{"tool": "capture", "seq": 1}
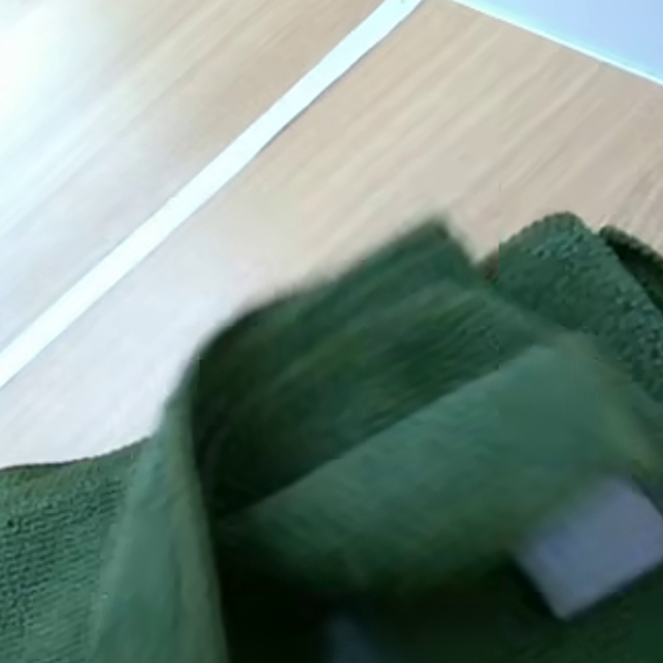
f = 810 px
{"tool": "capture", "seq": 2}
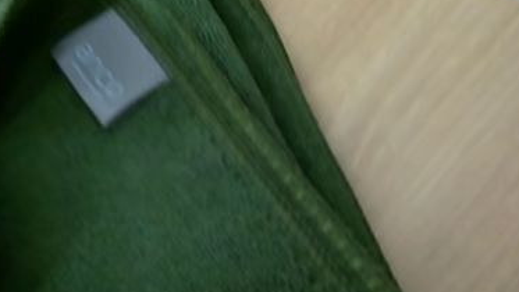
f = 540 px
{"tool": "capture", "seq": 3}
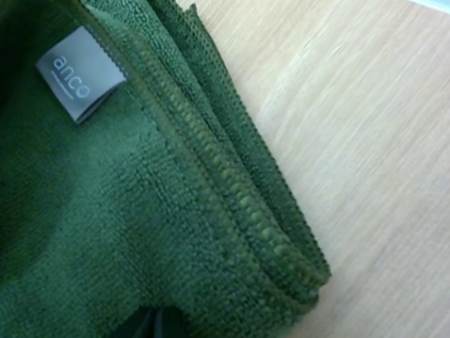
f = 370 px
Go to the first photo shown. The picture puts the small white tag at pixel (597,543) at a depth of one hundred thirty-one millimetres.
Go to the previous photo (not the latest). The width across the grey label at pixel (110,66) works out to twenty-five millimetres.
